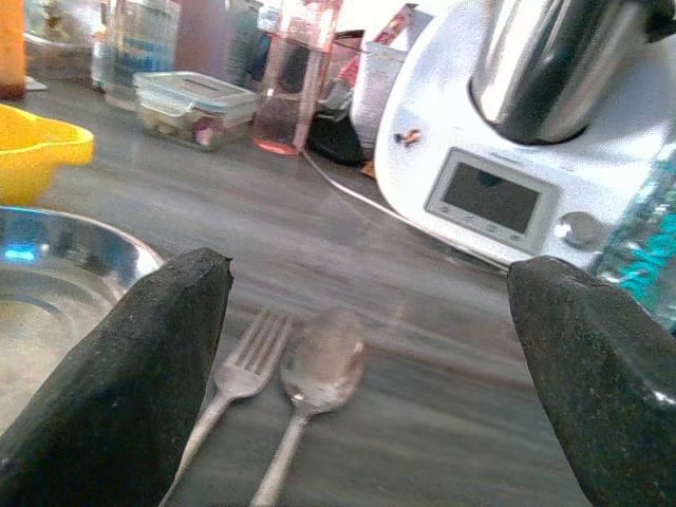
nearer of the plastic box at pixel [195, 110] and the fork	The fork
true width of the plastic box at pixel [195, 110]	13.0 cm
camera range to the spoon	23.7 cm
